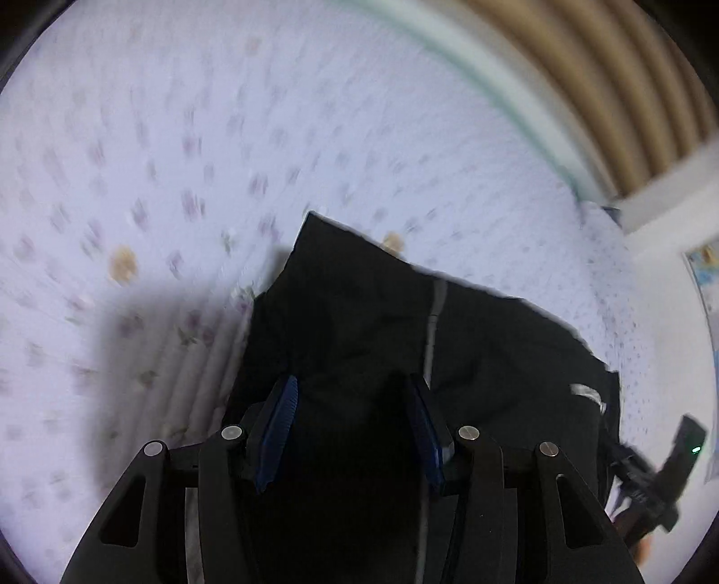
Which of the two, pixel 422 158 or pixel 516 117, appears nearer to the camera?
pixel 422 158

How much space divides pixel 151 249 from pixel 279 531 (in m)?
0.146

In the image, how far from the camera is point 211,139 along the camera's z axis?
157 millimetres

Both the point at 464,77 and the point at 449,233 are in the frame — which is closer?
the point at 449,233

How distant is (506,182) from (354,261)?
44.5 cm

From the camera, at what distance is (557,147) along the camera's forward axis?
67.6 cm

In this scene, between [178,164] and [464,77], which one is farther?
[464,77]

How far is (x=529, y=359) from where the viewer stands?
15.2 cm

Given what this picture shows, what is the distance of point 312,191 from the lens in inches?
7.19

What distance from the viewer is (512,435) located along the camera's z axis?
0.120m

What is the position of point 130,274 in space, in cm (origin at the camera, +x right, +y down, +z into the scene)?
(-11.3, -1.5, 10.7)

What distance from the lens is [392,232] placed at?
208mm

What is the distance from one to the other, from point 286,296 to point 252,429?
0.078m

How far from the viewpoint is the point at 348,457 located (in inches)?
4.08

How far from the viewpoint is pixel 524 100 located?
0.576 meters

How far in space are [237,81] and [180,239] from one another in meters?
0.191

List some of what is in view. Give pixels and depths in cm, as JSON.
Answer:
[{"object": "garment", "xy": [381, 323], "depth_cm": 14.1}]

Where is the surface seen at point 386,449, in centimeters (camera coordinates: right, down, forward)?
(1.4, 6.2, 10.8)
